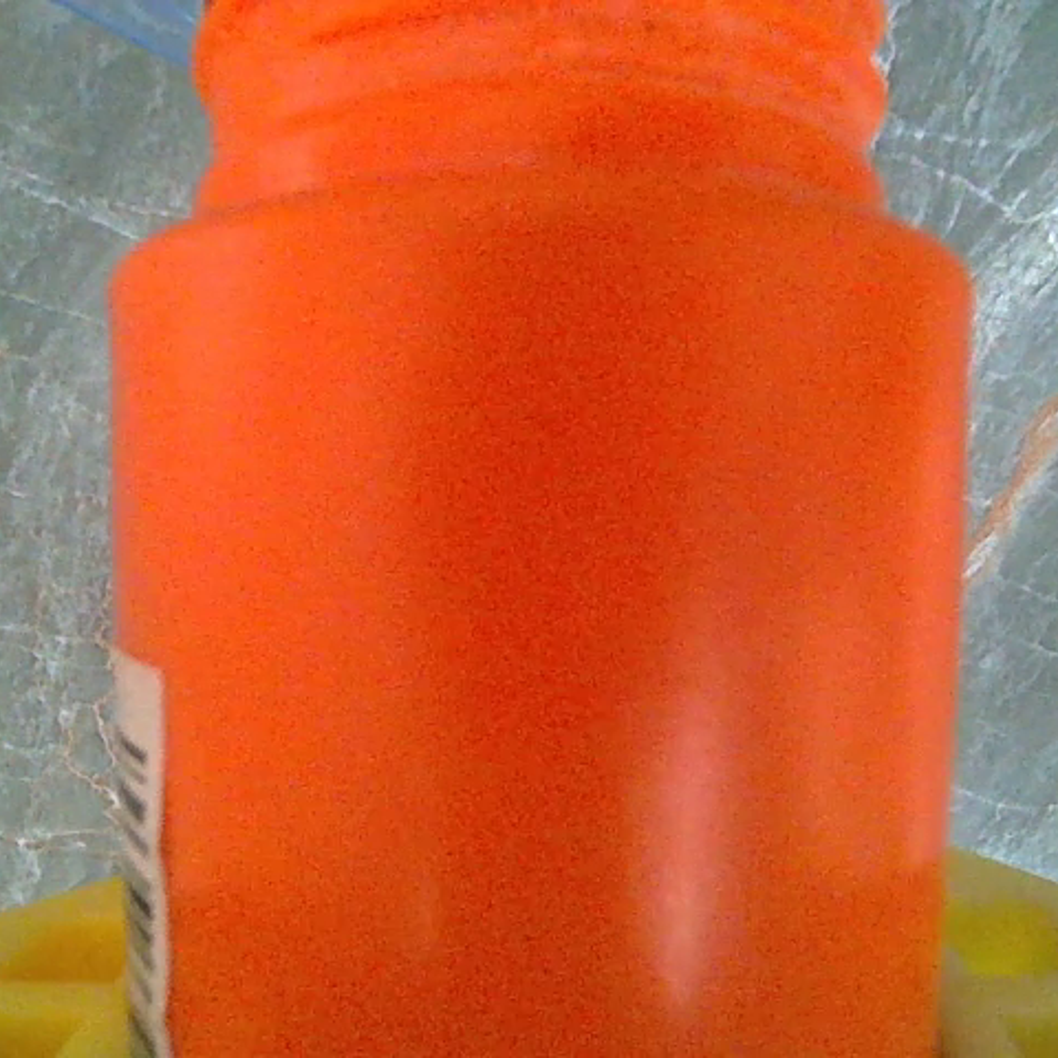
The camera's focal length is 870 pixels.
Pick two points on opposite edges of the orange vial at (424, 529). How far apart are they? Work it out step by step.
Physical size ≈ 5.9 cm
Endpoints: (115, 529), (962, 529)
Size in pixels = 962 − 115 = 847 px
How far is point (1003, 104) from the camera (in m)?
0.094
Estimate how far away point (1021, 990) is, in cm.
6.1
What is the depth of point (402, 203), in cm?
4.9
